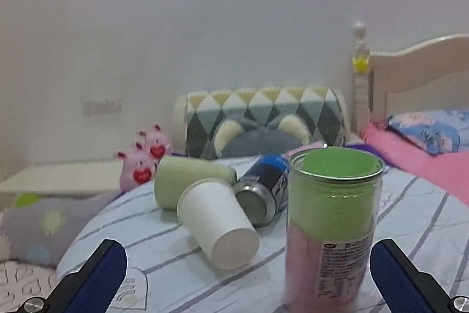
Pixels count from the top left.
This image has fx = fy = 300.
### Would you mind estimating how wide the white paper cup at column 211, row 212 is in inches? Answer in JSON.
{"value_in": 2.3}

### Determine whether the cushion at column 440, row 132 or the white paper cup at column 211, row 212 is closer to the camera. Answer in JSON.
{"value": "white paper cup"}

